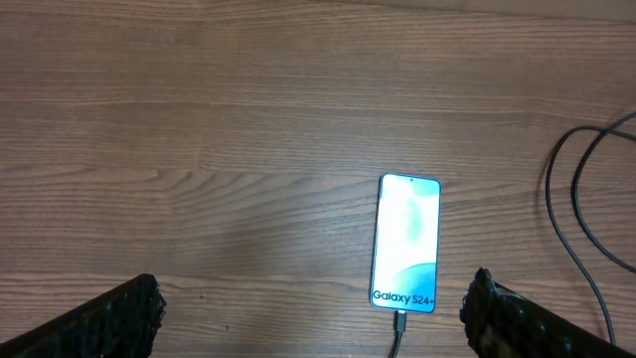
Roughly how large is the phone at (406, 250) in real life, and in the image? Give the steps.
Actual size ≈ 15.6 cm
Edges: (402, 309), (413, 176)
Apparent size = √((413 − 402)² + (309 − 176)²) = 133 px
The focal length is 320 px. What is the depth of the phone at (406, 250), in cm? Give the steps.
Depth = focal length × actual size ÷ apparent size = 320 × 15.6 ÷ 133 = 37.5 cm
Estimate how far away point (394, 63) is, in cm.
44.3
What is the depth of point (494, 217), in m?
0.405
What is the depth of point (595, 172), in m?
0.427
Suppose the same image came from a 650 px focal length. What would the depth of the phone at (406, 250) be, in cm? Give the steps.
Depth = focal length × actual size ÷ apparent size = 650 × 15.6 ÷ 133 = 76.2 cm
